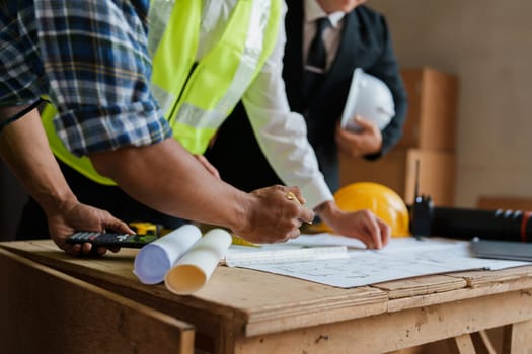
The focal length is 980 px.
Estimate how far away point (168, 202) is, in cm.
211.2
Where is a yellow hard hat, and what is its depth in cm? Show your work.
Pixel: (375, 204)
Endpoints: (338, 190), (408, 218)
Span in the image = sqrt((408 - 338)**2 + (218 - 190)**2) = 75 px
Physical span ~ 25.2 cm
Depth = focal length * physical span / span in the image = 980 * 25.2 / 75 = 329.3 cm
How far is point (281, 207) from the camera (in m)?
2.212
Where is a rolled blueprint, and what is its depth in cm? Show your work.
Pixel: (164, 254)
Endpoints: (137, 276), (197, 227)
Span in the image = sqrt((197 - 137)**2 + (276 - 227)**2) = 77 px
Physical span ~ 17.6 cm
Depth = focal length * physical span / span in the image = 980 * 17.6 / 77 = 224.0 cm
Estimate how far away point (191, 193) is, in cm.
211.2
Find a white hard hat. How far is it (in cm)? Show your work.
Pixel: (368, 101)
Endpoints: (357, 130), (369, 75)
Span in the image = sqrt((369 - 357)**2 + (130 - 75)**2) = 56 px
Physical span ~ 22.7 cm
Depth = focal length * physical span / span in the image = 980 * 22.7 / 56 = 397.2 cm
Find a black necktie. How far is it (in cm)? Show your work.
Pixel: (316, 58)
Endpoints: (308, 97), (323, 17)
Span in the image = sqrt((323 - 308)**2 + (97 - 17)**2) = 81 px
Physical span ~ 31.7 cm
Depth = focal length * physical span / span in the image = 980 * 31.7 / 81 = 383.5 cm
